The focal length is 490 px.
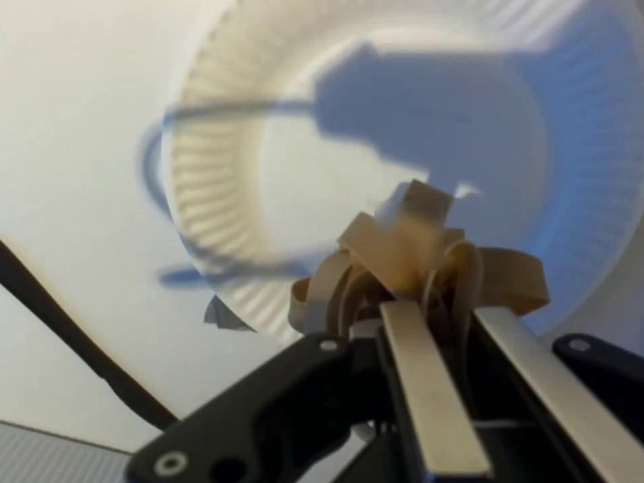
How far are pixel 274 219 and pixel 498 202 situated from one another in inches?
4.50

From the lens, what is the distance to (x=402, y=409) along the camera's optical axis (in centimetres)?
9.1

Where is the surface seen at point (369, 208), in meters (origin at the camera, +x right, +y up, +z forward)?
(0.025, 0.017, 0.251)

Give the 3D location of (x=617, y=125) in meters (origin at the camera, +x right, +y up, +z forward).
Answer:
(0.129, 0.051, 0.213)

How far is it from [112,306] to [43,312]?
4.1 centimetres

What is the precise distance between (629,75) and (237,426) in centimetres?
21.0

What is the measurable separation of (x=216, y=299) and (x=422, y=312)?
0.178 meters

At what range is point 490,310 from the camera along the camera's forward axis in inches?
5.36

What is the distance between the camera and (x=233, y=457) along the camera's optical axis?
3.19 inches

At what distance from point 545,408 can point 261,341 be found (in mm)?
228

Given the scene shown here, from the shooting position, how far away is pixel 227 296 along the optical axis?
0.875ft

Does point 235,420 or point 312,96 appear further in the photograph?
point 312,96

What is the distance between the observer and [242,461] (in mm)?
82

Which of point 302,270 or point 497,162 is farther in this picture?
point 302,270

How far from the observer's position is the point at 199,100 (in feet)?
0.715

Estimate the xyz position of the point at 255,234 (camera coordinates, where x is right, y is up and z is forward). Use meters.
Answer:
(-0.035, 0.004, 0.260)

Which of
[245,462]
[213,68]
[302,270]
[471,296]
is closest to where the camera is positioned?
[245,462]

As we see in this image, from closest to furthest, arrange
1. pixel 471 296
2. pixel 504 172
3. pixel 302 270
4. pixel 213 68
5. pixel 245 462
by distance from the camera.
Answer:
1. pixel 245 462
2. pixel 471 296
3. pixel 213 68
4. pixel 504 172
5. pixel 302 270

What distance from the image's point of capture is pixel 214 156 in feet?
0.769

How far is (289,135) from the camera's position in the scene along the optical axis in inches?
9.23

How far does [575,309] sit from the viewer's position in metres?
0.251

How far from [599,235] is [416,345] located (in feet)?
0.554

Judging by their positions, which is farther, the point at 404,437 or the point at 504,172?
the point at 504,172
